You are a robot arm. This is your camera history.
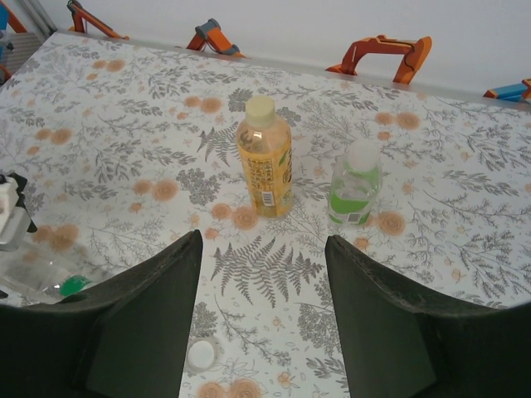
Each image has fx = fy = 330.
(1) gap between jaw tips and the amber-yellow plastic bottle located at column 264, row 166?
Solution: Around 22.5 cm
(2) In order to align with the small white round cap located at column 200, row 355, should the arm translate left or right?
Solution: Left
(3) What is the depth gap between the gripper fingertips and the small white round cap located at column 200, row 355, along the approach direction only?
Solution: Around 3.2 cm
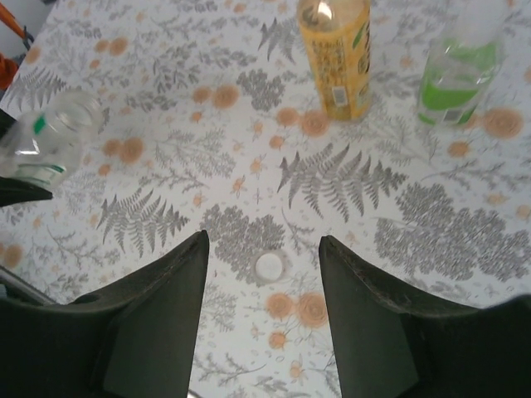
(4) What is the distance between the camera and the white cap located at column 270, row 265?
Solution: Around 40.4 cm
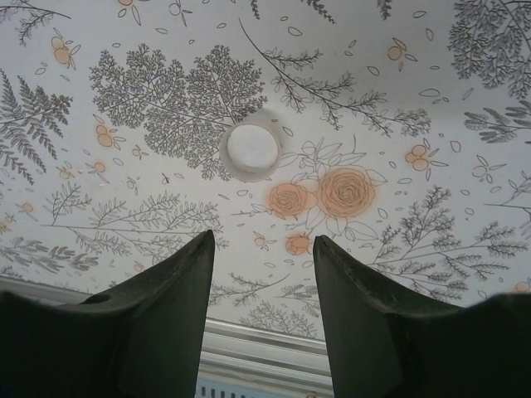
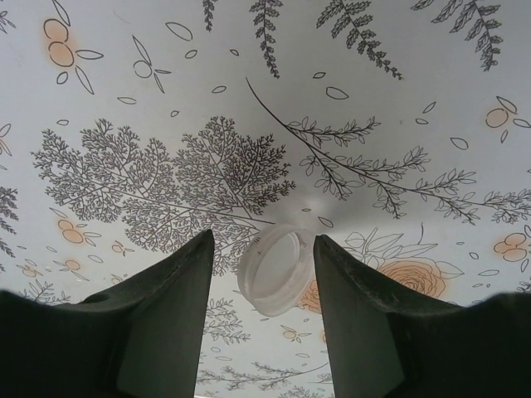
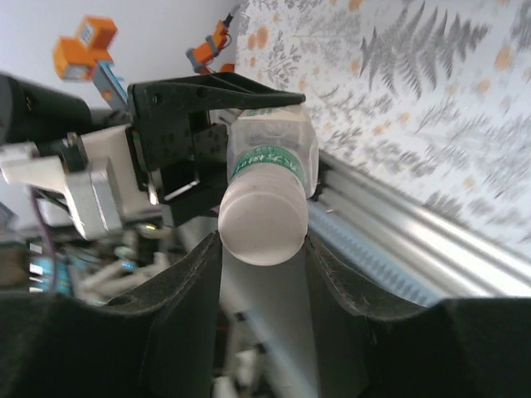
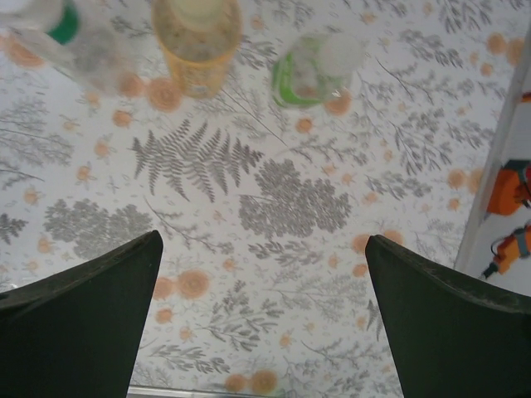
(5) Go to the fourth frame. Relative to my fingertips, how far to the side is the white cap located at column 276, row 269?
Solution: Right by 0.6 cm
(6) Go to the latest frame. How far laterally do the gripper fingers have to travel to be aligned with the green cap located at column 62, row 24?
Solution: Left by 13.1 cm
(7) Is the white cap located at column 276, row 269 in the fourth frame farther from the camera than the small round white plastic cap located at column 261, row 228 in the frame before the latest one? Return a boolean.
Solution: True
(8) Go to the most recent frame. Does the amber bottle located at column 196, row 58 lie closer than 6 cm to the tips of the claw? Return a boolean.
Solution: False
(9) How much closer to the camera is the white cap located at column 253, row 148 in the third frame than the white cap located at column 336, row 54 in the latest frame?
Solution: 4.2 cm
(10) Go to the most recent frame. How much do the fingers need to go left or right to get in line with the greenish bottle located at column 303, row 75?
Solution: Right by 3.4 cm
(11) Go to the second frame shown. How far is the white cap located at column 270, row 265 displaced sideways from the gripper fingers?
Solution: Right by 0.5 cm
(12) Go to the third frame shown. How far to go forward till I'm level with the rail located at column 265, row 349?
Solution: Around 1.0 cm
